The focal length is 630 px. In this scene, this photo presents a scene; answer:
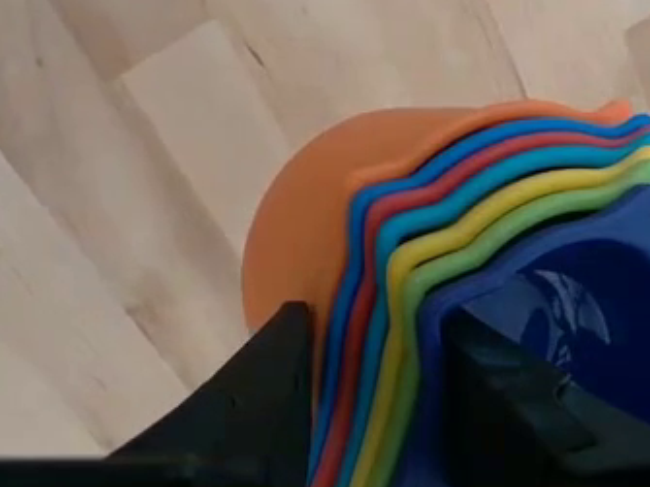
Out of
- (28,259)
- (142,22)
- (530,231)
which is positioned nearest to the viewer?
(530,231)

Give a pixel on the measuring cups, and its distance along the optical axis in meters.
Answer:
[530,251], 0.098 meters

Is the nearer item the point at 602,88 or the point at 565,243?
the point at 565,243

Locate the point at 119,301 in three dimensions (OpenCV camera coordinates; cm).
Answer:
(-8.3, 2.3, 25.3)

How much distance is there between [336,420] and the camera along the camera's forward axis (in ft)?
0.313

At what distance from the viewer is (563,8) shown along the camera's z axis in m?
0.244

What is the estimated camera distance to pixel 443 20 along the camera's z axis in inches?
9.31

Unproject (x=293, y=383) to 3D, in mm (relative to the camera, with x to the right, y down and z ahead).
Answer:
(-4, 16, 76)

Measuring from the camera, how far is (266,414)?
0.067 meters

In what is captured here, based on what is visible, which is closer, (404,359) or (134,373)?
(404,359)

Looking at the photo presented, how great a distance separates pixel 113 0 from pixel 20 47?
0.118 ft

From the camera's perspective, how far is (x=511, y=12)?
240 mm

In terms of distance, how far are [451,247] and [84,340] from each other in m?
0.204

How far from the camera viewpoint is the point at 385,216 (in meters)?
0.095

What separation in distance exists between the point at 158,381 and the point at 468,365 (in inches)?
8.33

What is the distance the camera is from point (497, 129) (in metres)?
0.105

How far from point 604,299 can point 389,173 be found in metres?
0.052

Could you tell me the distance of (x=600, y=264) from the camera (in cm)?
11.5
